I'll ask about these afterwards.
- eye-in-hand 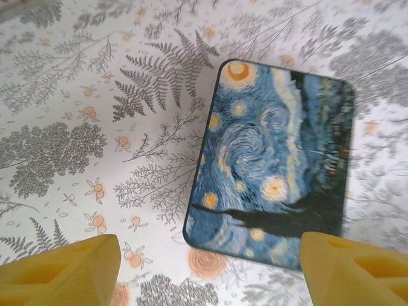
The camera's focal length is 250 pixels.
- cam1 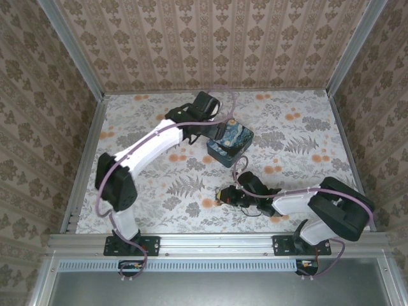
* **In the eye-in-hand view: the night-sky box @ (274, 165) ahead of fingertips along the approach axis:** 12 centimeters.
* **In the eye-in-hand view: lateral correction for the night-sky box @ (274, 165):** Right.
